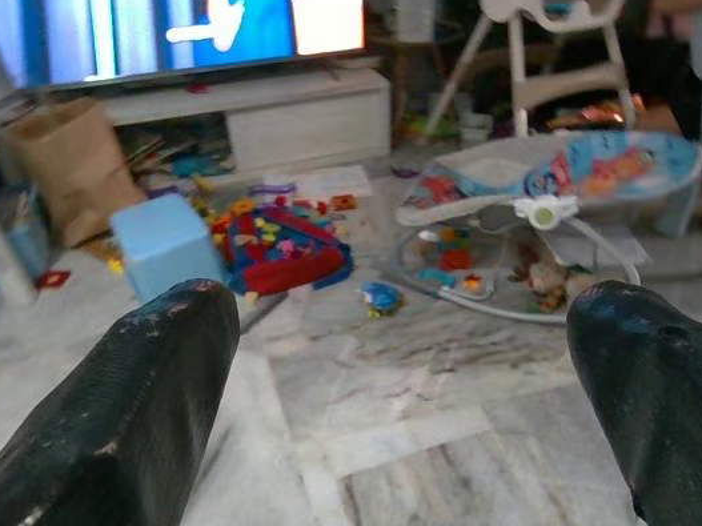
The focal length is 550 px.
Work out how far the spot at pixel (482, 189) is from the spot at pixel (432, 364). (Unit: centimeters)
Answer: My estimate is 53.9 cm.
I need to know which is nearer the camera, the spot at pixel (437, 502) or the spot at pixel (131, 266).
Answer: That's the spot at pixel (437, 502).
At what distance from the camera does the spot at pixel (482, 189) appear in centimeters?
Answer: Looks like 145.9 cm.
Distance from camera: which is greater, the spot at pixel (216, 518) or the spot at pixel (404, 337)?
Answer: The spot at pixel (404, 337), by depth.
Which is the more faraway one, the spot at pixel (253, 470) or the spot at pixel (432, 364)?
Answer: It's the spot at pixel (432, 364).
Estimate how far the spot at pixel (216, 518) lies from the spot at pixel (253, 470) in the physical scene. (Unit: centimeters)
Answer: ~10.2 cm
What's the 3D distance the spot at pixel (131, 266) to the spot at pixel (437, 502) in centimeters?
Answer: 86.3 cm or so.
